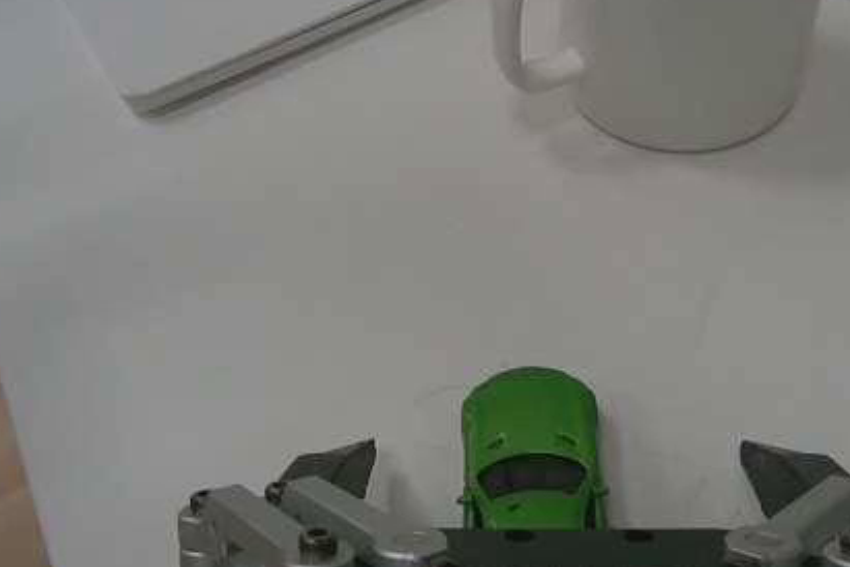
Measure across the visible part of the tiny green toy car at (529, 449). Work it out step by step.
Actual span ≈ 3.5 cm
Opposite edges: (464, 449), (598, 449)
Span in pixels = 598 - 464 = 134 px
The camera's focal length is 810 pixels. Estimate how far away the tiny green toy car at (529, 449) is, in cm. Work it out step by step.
Distance = focal length * actual span / span in pixels = 810 * 3.5 / 134 = 21.2 cm
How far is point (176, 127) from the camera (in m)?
0.32
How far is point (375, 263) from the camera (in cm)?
27.4
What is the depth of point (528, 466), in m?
0.21
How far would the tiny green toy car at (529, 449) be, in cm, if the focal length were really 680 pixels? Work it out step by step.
Distance = focal length * actual span / span in pixels = 680 * 3.5 / 134 = 17.8 cm
